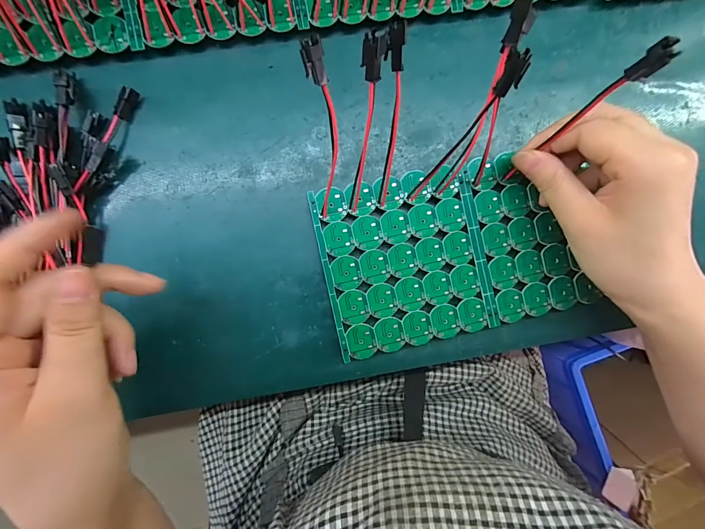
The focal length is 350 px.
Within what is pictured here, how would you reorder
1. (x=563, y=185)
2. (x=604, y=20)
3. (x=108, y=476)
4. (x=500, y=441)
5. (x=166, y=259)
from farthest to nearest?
(x=500, y=441)
(x=604, y=20)
(x=166, y=259)
(x=563, y=185)
(x=108, y=476)

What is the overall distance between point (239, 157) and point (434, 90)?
13.6cm

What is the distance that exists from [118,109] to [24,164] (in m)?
0.06

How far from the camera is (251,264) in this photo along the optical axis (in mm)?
229

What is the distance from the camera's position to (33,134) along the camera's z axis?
0.20 meters

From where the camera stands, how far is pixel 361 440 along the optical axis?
29.6 centimetres

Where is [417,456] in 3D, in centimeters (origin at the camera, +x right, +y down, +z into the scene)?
(3.9, 11.5, 21.2)

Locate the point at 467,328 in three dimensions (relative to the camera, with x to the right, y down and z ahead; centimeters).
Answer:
(7.5, 4.2, 23.1)

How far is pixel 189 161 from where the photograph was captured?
0.22m

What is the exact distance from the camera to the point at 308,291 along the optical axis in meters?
0.23

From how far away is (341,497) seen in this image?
0.19 meters

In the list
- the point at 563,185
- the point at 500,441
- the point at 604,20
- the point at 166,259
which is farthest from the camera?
the point at 500,441

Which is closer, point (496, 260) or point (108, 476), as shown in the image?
point (108, 476)

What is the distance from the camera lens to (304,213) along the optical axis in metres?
0.23

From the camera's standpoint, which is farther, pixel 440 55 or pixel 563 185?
pixel 440 55

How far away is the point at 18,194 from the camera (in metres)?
0.20

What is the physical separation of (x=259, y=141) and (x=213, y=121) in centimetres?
3.1

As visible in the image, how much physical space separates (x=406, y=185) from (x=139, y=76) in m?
0.18

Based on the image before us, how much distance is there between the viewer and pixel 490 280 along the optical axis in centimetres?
23.3

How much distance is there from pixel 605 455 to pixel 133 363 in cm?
93.7

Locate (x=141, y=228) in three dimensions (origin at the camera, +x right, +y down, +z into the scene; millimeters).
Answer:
(-131, -22, 220)

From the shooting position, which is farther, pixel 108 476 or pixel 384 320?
pixel 384 320

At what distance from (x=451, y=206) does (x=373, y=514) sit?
0.18 m
